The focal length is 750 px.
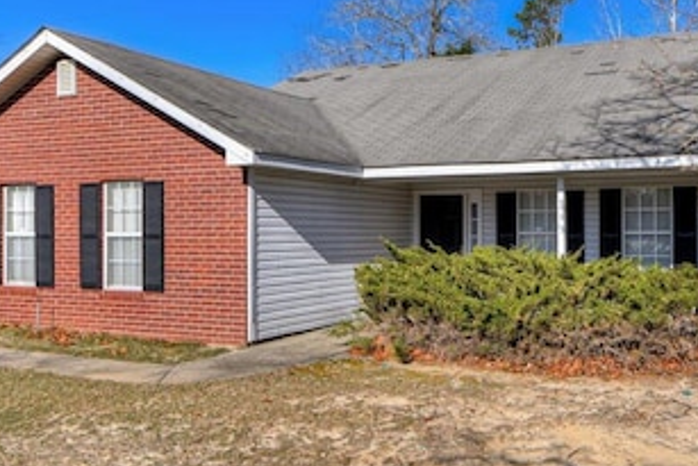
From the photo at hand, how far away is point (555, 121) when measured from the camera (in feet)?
40.3

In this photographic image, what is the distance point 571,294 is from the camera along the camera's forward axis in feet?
27.9

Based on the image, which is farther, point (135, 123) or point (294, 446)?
point (135, 123)

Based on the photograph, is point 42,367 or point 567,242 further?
point 567,242

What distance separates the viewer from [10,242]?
537 inches

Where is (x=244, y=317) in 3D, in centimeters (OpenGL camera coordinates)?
(-140, -118, -1097)

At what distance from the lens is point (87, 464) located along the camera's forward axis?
5.94m

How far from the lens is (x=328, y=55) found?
3583 centimetres

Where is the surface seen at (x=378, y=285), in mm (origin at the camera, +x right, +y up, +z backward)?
(410, -669, -9683)

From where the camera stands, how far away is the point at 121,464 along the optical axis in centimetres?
588

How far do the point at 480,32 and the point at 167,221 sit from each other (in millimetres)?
24061

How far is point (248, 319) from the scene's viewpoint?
35.9 ft

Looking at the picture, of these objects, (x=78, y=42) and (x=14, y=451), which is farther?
(x=78, y=42)

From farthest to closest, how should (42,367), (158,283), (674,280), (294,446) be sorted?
(158,283), (42,367), (674,280), (294,446)

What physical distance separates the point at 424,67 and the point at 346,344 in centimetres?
886

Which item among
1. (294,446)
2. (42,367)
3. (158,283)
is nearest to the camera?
(294,446)

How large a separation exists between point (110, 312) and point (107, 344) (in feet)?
2.73

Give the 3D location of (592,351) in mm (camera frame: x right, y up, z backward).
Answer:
(2846, -1389, -8437)

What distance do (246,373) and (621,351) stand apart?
4384mm

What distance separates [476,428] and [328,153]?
22.6 feet

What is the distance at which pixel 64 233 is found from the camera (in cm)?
1286

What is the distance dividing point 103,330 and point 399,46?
77.7ft

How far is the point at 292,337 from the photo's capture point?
38.3 ft
